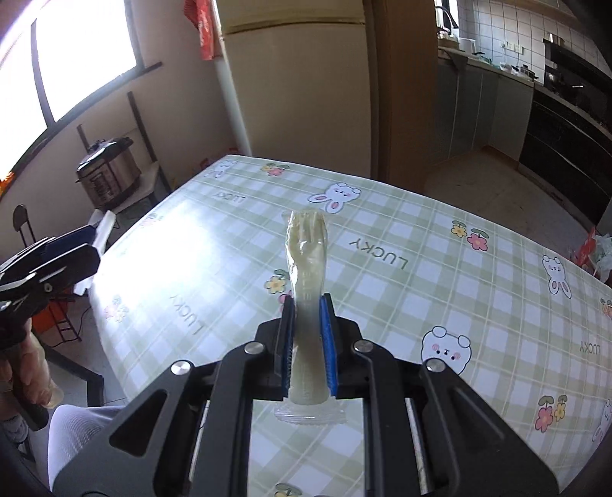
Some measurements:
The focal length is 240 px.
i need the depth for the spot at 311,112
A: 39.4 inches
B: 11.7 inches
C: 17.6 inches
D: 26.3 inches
D
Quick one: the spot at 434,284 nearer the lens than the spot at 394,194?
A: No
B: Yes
B
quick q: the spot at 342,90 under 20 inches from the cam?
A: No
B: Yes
A
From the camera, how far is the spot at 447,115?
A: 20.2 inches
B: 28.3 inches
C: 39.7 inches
C
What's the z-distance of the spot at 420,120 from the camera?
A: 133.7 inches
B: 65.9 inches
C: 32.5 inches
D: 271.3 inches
C
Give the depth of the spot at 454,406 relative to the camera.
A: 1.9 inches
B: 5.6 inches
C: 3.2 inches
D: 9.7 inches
A
